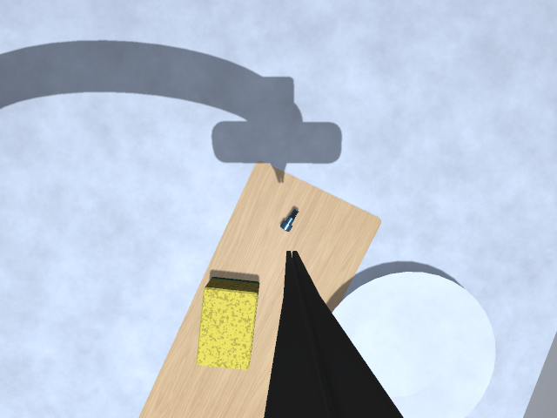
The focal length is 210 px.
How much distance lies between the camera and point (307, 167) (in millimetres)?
299

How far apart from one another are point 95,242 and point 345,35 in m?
0.455

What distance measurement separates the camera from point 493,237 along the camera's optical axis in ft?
1.032

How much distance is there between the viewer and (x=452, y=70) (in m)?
0.293

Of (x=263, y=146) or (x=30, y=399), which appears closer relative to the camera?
(x=263, y=146)

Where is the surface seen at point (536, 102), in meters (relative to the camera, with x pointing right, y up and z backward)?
(0.369, 0.153, -0.299)

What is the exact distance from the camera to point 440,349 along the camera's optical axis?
32.2 centimetres

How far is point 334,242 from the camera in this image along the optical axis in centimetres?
30.8

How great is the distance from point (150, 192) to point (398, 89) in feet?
1.238

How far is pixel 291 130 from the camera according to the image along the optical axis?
29.4cm

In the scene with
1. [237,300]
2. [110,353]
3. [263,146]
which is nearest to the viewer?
[237,300]

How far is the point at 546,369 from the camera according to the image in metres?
1.107

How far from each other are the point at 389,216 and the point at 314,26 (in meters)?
0.284

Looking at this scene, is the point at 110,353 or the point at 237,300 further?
the point at 110,353

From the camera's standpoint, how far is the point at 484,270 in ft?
1.046

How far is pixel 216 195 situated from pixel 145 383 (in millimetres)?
310

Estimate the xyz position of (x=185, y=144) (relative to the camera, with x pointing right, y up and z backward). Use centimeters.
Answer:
(-13.0, 9.0, -29.3)
